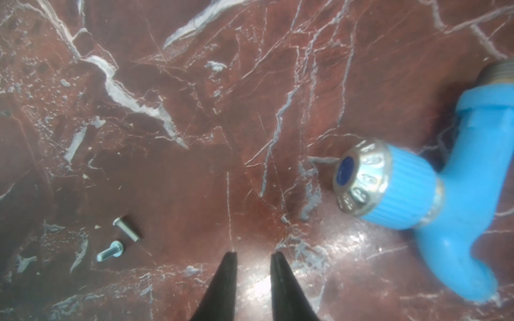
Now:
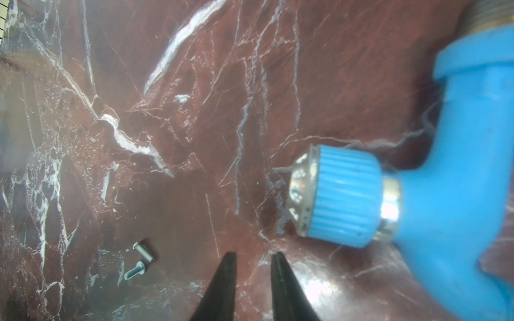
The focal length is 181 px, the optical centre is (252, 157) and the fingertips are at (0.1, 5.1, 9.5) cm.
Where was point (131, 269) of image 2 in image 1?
[104, 250]
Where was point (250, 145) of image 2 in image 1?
[288, 131]
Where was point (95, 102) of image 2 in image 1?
[81, 37]
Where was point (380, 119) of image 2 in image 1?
[408, 132]
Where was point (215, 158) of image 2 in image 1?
[246, 136]
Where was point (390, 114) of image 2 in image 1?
[416, 130]
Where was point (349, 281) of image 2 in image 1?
[360, 263]
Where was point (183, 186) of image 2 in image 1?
[198, 160]
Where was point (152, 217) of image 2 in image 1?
[146, 190]
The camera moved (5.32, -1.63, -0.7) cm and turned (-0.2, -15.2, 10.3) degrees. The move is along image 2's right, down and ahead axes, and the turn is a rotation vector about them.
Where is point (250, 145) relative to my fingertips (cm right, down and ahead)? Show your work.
Same point in image 1: (288, 131)
Lens distortion: small
Corrected for the turn = (288, 131) rotated by (0.2, 15.2, -10.3) degrees = (336, 117)
Disparity in x = 336 - 250 = 86 px
Pixels from centre = 336 - 252 = 84 px
Depth = (focal length * move right - pixels from centre * move ahead) / disparity = (181 * 5.32 - 84 * (-0.7)) / 86 = (962.92 - (-58.8)) / 86 = 1021.72 / 86 = 11.9 cm
Right of the camera = (x - centre x) * depth / focal length = (250 - 252) * 11.9 / 181 = -0.1 cm
Down from the camera = (y - centre y) * depth / focal length = (145 - 157) * 11.9 / 181 = -0.8 cm
From the fingertips = (right, down, depth) - fingertips = (-0.1, -0.8, 11.9) - (0.1, 5.1, 9.5) = (-0.2, -5.9, 2.4) cm
Between the fingers? no
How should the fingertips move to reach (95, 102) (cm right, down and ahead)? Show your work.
Same point in image 1: (81, 37)
Lens distortion: small
Corrected for the turn = (81, 37) rotated by (0.2, 15.2, -10.3) degrees = (141, 81)
Disparity in x = 141 - 95 = 46 px
Pixels from centre = 141 - 252 = -111 px
Depth = (focal length * move right - pixels from centre * move ahead) / disparity = (181 * 5.32 - (-111) * (-0.7)) / 46 = (962.92 - 77.7) / 46 = 885.22 / 46 = 19.2 cm
Right of the camera: about -16.7 cm
Down from the camera: about -5.5 cm
From the fingertips = (right, down, depth) - fingertips = (-16.7, -5.5, 19.2) - (0.1, 5.1, 9.5) = (-16.8, -10.6, 9.7) cm
Between the fingers? no
